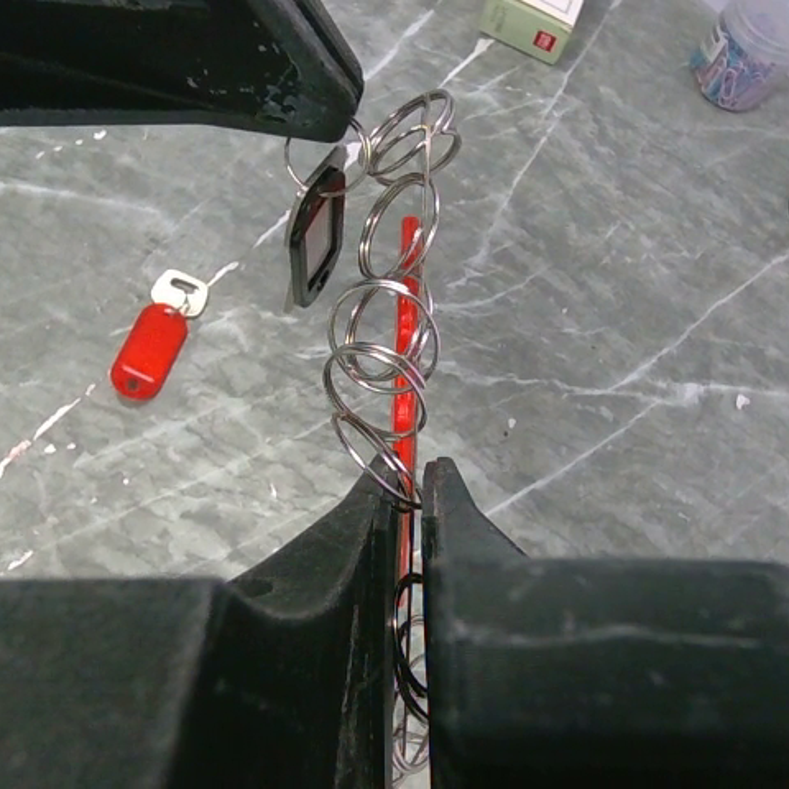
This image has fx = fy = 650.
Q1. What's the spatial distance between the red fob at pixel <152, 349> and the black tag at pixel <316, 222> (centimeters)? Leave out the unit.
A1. 18.7

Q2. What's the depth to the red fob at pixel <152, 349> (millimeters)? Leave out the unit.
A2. 296

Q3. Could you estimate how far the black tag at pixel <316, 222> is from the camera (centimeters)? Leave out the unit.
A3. 14.3

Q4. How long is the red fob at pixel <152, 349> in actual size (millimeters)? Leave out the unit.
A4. 46

